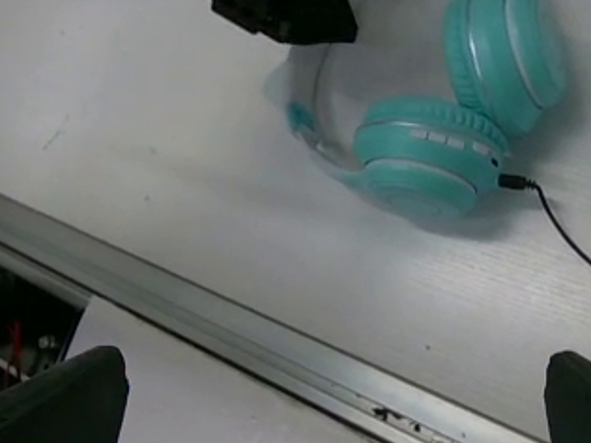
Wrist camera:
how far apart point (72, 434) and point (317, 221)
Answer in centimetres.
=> The distance is about 39.3 centimetres.
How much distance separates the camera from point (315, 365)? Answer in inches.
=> 19.1 inches, roughly.
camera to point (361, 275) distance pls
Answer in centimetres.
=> The camera is 48.2 centimetres from point (361, 275).
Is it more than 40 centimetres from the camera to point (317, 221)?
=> Yes
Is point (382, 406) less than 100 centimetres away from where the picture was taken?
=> Yes
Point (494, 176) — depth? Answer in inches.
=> About 16.3 inches.
